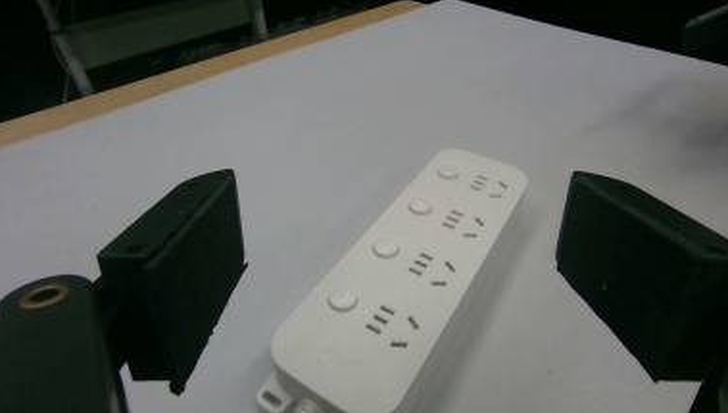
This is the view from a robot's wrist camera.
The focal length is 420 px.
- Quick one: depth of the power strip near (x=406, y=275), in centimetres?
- 21.9 centimetres
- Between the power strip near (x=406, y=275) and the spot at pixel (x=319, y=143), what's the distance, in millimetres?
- 195 millimetres
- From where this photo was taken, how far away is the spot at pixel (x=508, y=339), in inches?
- 8.8 inches
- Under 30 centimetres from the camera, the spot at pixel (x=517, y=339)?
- yes
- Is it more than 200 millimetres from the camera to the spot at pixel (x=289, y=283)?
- yes
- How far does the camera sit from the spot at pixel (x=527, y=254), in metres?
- 0.270 metres
